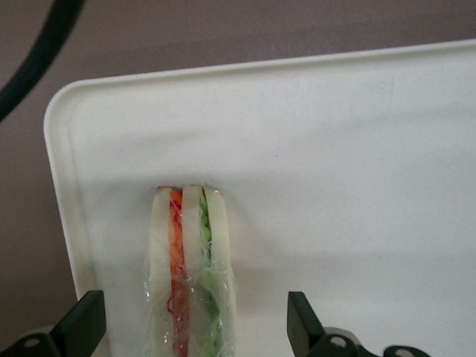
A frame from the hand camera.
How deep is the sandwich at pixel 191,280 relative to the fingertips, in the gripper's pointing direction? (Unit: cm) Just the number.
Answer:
1.8
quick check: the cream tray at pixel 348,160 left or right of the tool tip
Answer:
right
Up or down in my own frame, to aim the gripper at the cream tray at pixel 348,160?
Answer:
up
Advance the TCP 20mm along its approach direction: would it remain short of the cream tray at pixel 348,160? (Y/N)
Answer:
Y
